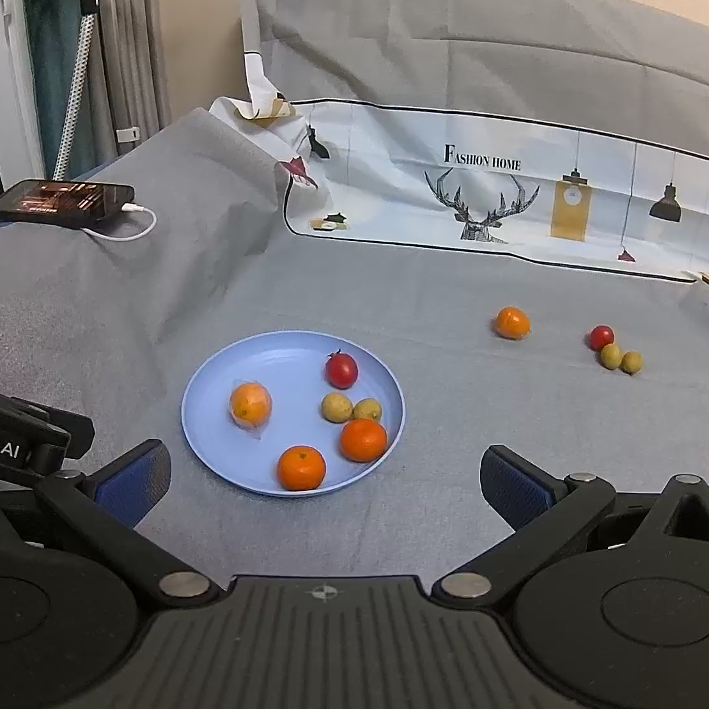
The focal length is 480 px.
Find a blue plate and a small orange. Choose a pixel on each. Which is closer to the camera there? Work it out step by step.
Blue plate: pixel (286, 362), depth ≈ 48.3 cm
Small orange: pixel (300, 465), depth ≈ 35.7 cm
Comparison: 35.7 < 48.3
Closer to the camera: small orange
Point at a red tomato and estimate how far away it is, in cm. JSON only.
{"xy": [342, 370], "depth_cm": 45.4}
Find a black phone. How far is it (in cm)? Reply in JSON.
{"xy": [34, 200], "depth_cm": 42.5}
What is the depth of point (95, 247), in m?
0.415
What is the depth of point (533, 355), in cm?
50.7
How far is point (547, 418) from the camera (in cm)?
43.3
